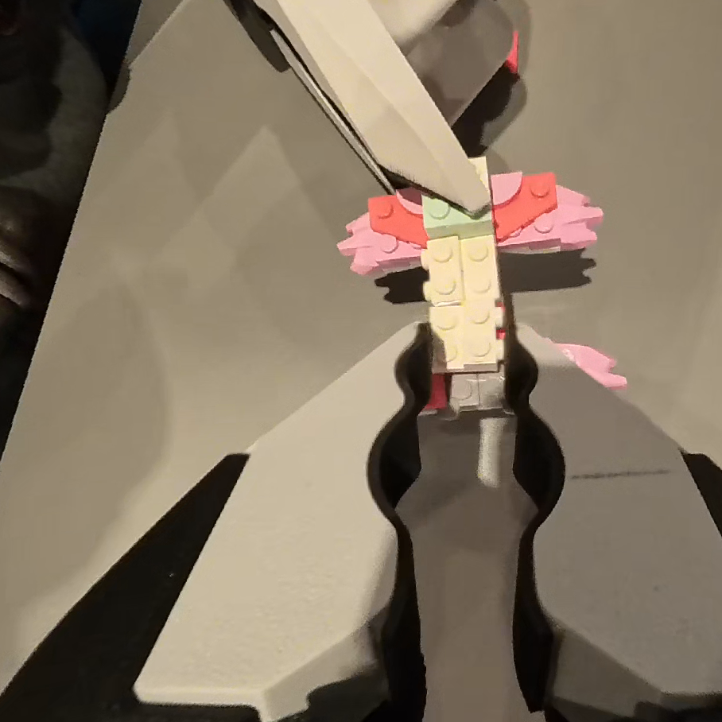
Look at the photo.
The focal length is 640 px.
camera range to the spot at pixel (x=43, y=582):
214 mm.
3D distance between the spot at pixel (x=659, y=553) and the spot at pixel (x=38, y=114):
269 mm.
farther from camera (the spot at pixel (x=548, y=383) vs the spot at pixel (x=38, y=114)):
The spot at pixel (x=38, y=114).
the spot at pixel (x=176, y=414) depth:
219 mm.
